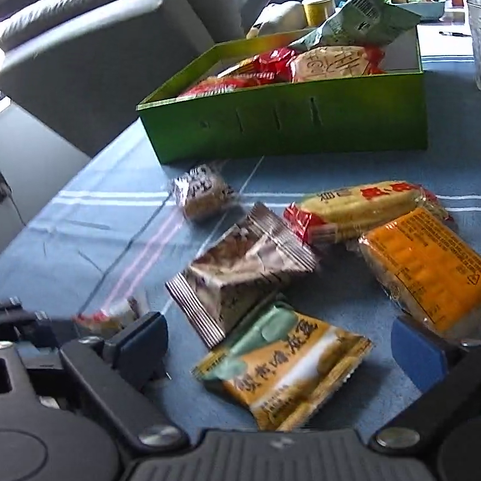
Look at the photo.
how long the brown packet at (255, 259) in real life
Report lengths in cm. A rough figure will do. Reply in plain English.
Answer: I'd guess 8 cm.
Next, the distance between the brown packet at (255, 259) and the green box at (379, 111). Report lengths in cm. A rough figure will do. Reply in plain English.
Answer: ~16 cm
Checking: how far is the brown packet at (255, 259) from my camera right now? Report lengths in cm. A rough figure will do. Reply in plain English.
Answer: Somewhere near 25 cm.
